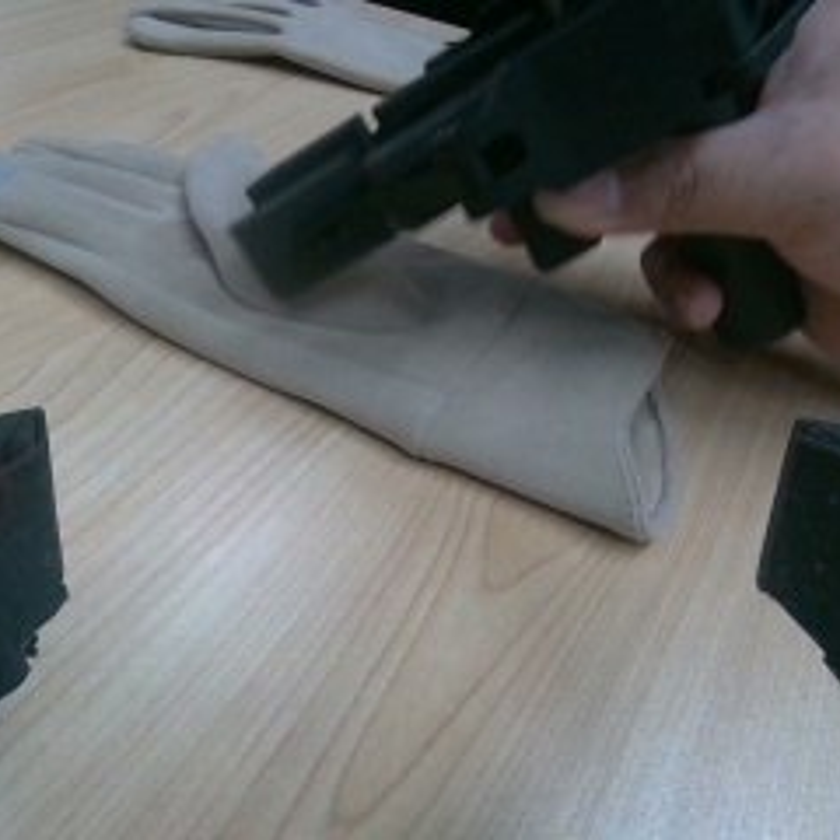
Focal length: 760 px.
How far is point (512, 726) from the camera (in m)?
0.141
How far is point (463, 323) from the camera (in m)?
0.212
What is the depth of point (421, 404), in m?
0.192
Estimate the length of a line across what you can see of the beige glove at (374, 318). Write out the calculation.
True size ≈ 22.7 cm
Opposite edges: (12, 150), (673, 457)
Apparent size = √((673 - 12)² + (457 - 150)²) = 729 px
